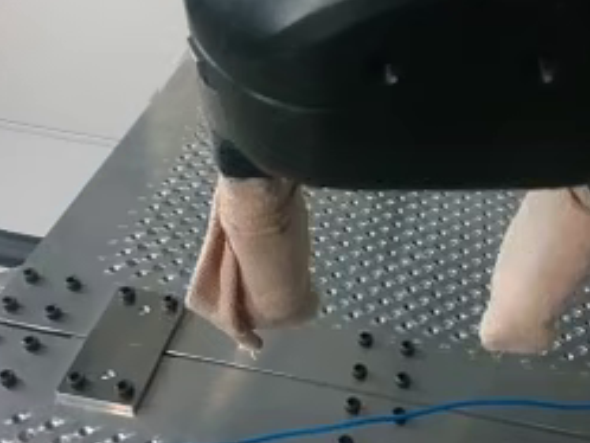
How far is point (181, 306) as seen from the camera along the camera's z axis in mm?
519

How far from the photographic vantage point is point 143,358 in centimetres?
47.7

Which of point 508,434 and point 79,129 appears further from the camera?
point 79,129

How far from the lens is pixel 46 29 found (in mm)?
1742

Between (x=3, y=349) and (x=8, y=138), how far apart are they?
5.115 feet

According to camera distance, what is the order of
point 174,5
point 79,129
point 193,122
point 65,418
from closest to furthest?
point 65,418 < point 193,122 < point 174,5 < point 79,129

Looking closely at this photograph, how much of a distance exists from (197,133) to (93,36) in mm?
1125

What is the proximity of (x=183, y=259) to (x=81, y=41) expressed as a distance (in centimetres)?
131.5

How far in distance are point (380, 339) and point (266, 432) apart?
113mm

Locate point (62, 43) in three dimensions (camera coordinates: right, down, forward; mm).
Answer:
(-533, -409, 1756)

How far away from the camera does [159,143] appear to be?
0.695m

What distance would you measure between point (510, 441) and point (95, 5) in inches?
58.60

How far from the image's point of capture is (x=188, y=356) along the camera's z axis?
19.20 inches

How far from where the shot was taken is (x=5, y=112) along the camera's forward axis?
6.301 feet

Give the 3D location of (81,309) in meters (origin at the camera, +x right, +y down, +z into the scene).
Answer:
(-0.147, 0.061, 0.517)

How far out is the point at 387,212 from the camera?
636 millimetres

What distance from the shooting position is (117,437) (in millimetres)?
436

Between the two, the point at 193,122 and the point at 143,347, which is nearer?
the point at 143,347

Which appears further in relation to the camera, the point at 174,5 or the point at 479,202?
the point at 174,5

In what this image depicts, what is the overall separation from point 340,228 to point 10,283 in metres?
0.254

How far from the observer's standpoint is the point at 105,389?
0.454 m

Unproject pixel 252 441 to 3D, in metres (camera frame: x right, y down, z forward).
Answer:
(-0.026, 0.133, 0.433)

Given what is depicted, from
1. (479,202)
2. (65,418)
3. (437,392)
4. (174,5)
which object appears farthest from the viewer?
(174,5)
